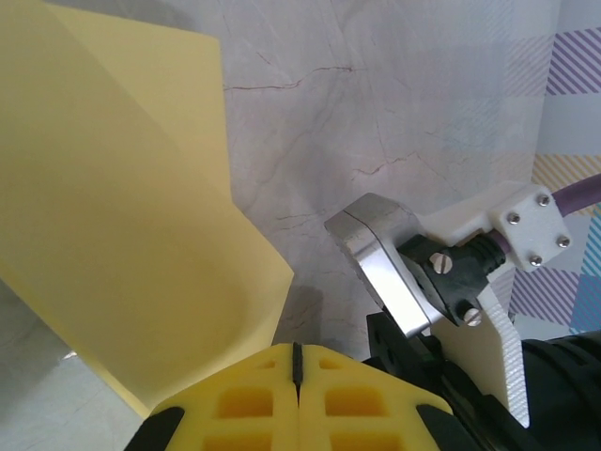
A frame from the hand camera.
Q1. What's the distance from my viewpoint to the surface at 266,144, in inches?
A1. That's 5.2 in.

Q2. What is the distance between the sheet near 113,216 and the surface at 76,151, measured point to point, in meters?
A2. Around 0.017 m.

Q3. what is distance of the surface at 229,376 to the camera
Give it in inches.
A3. The surface at 229,376 sits about 2.9 in away.

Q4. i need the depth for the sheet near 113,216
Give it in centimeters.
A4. It's about 8.8 cm away.

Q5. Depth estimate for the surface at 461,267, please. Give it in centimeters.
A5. 9.7 cm, roughly.

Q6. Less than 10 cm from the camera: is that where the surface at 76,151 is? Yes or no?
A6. Yes.

